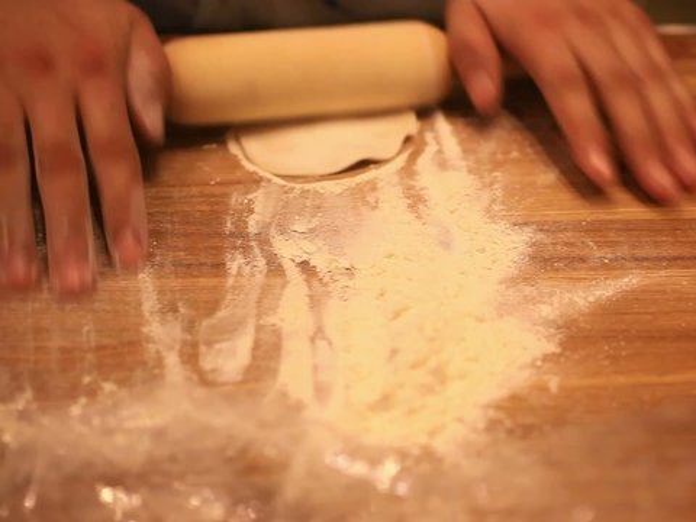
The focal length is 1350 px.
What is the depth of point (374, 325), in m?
0.48
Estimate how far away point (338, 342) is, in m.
0.47
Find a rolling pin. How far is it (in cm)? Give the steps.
Location: (308, 71)
Edge pixels: (171, 86), (447, 63)
Size in the image = √((447 - 171)² + (86 - 63)²) = 277 px
Real size ≈ 11.2 cm
Depth = focal length · real size / size in the image = 1350 · 11.2 / 277 = 54.6 cm
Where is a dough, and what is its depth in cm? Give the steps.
Location: (325, 142)
Edge pixels: (241, 152), (415, 131)
Size in the image = √((415 - 241)² + (152 - 131)²) = 175 px
Real size ≈ 7.2 cm
Depth = focal length · real size / size in the image = 1350 · 7.2 / 175 = 55.5 cm
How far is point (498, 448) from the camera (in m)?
0.45
